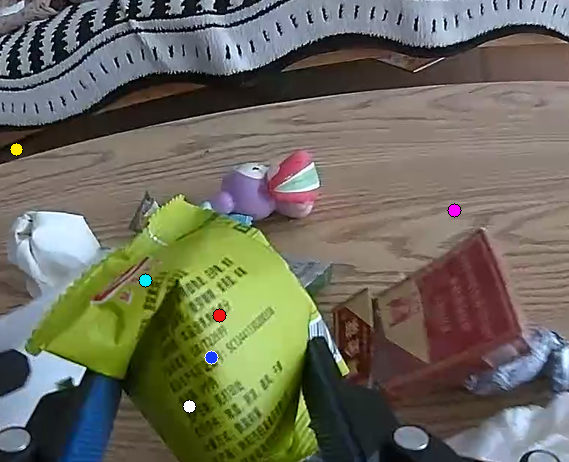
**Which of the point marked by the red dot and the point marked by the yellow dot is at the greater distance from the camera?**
point marked by the yellow dot

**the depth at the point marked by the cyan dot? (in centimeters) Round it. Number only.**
10

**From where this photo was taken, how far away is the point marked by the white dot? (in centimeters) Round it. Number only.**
9

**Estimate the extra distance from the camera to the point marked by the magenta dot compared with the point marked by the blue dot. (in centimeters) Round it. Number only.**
20

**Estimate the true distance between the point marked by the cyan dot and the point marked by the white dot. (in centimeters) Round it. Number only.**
3

